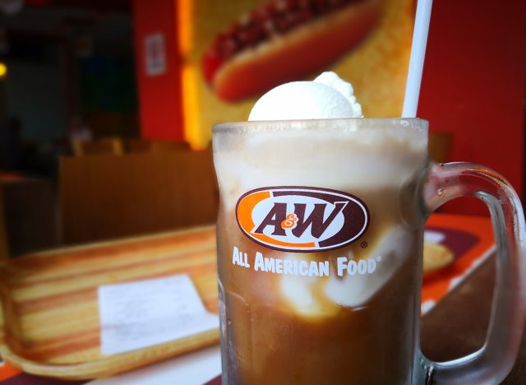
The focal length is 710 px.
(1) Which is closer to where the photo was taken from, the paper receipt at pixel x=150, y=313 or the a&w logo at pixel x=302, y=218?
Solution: a&w logo
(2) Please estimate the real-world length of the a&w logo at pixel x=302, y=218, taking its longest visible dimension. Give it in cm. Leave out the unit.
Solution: 5.5
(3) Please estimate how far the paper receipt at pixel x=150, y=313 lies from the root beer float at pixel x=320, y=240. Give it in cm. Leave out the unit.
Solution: 17.9
